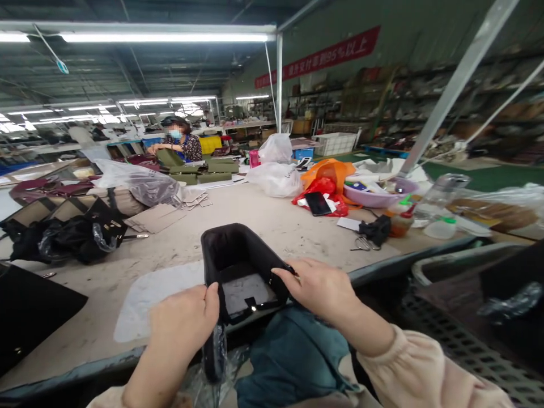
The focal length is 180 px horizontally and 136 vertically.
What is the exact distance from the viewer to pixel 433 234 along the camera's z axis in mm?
714

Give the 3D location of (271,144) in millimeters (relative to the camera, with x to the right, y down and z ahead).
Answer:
(-15, -606, 1391)

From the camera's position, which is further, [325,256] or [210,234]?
[325,256]

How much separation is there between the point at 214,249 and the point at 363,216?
2.147 feet

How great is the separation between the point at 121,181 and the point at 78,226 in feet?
1.06

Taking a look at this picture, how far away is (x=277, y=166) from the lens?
3.361 feet

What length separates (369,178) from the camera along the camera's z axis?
2.684 feet

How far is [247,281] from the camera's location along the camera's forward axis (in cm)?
49.0

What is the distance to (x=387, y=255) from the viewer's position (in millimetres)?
623

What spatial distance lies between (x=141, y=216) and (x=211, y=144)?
472.4 centimetres

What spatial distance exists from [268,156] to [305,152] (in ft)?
3.83

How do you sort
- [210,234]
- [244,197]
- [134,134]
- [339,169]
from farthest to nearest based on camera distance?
1. [134,134]
2. [244,197]
3. [339,169]
4. [210,234]

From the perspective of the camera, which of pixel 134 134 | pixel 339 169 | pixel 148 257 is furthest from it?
pixel 134 134

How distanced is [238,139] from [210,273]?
21.006 ft

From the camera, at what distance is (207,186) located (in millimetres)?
1161

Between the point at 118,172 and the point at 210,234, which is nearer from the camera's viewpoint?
the point at 210,234

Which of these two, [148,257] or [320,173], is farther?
[320,173]

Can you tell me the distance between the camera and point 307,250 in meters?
0.62

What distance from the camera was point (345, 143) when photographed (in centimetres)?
432.4

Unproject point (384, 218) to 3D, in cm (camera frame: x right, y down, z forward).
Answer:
(40.0, 7.3, 71.5)

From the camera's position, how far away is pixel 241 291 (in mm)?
458

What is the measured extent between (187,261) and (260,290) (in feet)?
0.89

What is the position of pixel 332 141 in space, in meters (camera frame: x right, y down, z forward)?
(1.284, -1.802, 4.199)
